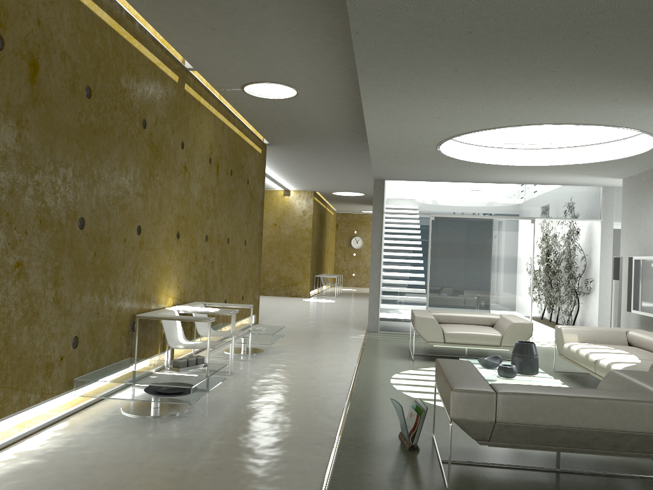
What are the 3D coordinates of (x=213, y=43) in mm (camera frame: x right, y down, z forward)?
(-1091, -1956, 5482)

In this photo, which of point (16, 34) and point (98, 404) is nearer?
point (16, 34)

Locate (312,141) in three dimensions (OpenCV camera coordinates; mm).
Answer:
(-254, -1822, 10004)

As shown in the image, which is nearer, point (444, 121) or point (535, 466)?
point (535, 466)

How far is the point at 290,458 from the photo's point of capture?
3.56 metres

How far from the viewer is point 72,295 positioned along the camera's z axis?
4.20 m

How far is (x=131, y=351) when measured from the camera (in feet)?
17.1

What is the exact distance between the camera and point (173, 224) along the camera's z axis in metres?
6.13

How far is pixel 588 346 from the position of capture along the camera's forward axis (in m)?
6.15

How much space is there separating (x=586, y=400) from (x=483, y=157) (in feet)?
17.7

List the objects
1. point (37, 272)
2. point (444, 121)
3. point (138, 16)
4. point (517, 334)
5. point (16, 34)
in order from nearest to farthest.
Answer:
point (16, 34) → point (37, 272) → point (138, 16) → point (444, 121) → point (517, 334)

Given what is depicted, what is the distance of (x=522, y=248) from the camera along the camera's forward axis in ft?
32.0

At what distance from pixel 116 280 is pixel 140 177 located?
102 centimetres

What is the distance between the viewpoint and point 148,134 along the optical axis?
5408mm

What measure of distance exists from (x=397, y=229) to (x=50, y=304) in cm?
691

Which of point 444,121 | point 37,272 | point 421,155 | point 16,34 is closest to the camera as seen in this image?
point 16,34

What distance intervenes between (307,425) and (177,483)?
1.36m

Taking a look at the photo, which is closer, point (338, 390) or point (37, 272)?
point (37, 272)

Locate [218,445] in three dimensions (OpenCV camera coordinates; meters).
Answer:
(-0.71, 1.33, 3.74)

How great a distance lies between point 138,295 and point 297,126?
4412 millimetres

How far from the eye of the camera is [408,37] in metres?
3.61

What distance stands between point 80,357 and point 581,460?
12.0 ft

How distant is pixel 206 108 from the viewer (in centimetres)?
707
